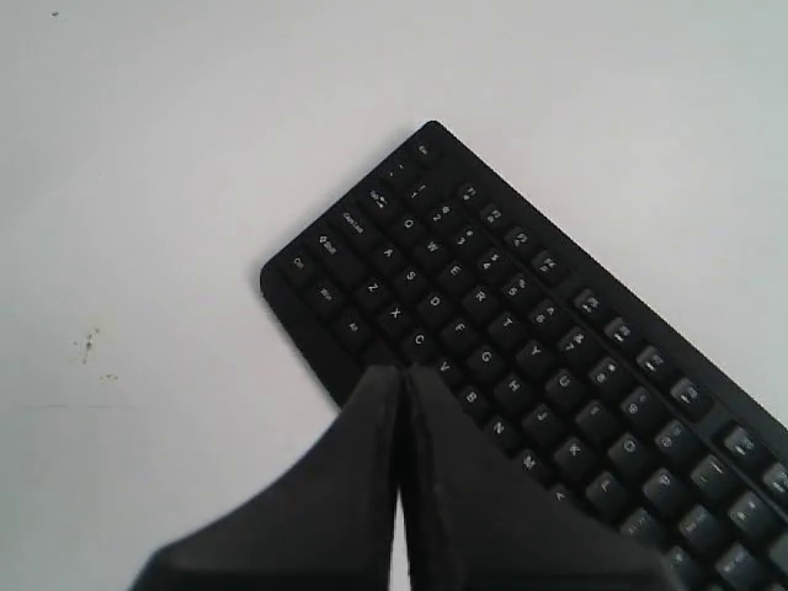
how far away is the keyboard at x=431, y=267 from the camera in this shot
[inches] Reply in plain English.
The depth is 12.6 in.
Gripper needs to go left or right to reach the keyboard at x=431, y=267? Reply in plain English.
I'm going with right.
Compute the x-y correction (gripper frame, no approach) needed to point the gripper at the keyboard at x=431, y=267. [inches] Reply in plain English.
Go 0.8 in right and 1.4 in down.
